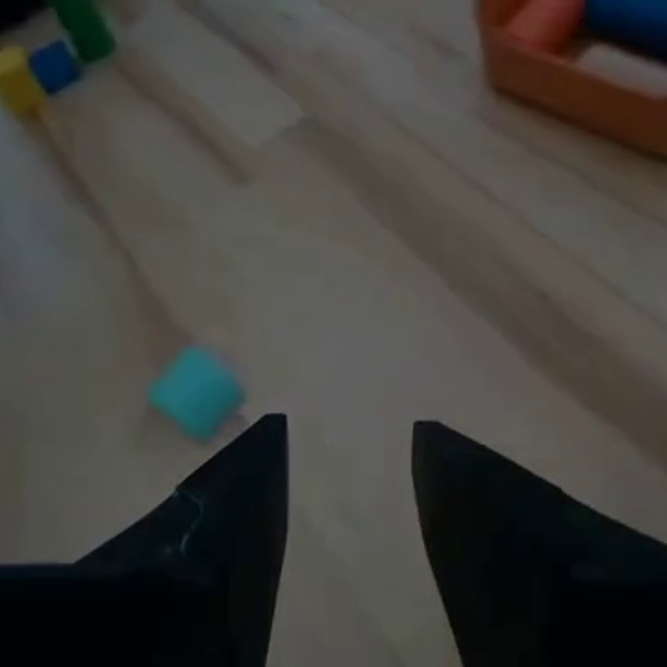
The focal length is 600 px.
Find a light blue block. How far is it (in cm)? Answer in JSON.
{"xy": [197, 395], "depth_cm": 25.7}
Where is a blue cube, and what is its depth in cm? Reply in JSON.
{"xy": [54, 63], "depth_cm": 43.7}
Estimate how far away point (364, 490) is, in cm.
23.4
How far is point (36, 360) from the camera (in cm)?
30.9
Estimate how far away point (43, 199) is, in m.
0.380
